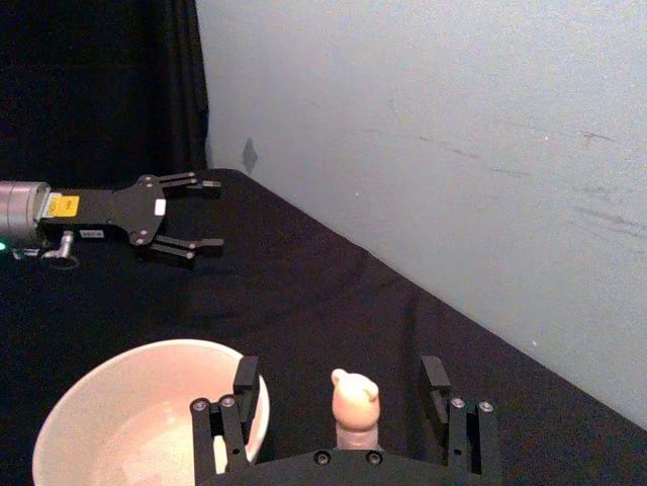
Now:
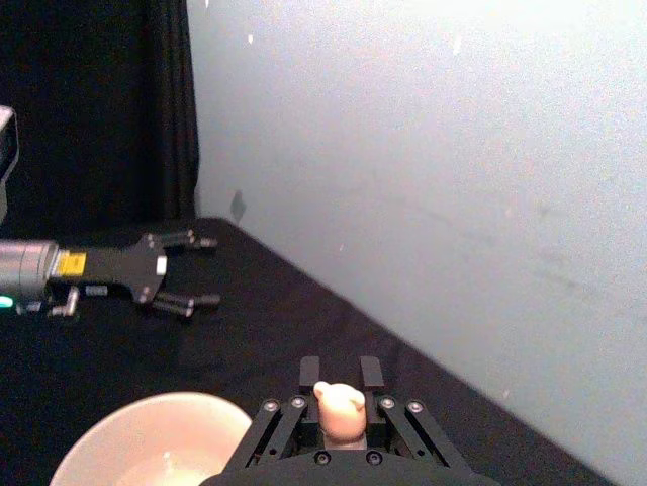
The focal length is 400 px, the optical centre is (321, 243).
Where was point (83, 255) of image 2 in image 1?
[76, 197]
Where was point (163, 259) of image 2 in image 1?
[162, 201]
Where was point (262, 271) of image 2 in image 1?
[273, 221]
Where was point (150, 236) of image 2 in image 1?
[148, 177]
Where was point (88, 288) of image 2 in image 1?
[83, 231]
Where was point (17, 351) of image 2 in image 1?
[22, 301]
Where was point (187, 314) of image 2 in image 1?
[188, 257]
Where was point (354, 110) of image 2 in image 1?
[370, 36]
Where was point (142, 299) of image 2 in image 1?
[139, 241]
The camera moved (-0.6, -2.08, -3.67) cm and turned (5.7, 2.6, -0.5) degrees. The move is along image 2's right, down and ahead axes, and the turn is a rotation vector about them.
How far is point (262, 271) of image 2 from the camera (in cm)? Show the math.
In image 1: (273, 221)
Lens distortion: small
Corrected for the turn = (273, 221) rotated by (-5.7, -2.6, 0.5) degrees = (255, 260)
Disparity in y = 260 - 271 = -11 px
Pixels from centre = 260 - 243 = 17 px
Depth = (focal length * move down - pixels from centre * move ahead) / disparity = (400 * (-2.08) - 17 * (-3.67)) / (-11) = (-832 - (-62.39)) / (-11) = -769.61 / (-11) = 70.0 cm
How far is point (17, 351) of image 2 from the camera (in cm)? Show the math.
In image 1: (22, 301)
Lens distortion: small
Corrected for the turn = (22, 301) rotated by (-5.7, -2.6, 0.5) degrees = (-14, 342)
Disparity in x = -14 - 17 = -31 px
Pixels from centre = -14 - 321 = -335 px
Depth = (focal length * move right - pixels from centre * move ahead) / disparity = (400 * (-0.6) - (-335) * (-3.67)) / (-31) = (-240 - 1229.45) / (-31) = -1469.45 / (-31) = 47.4 cm
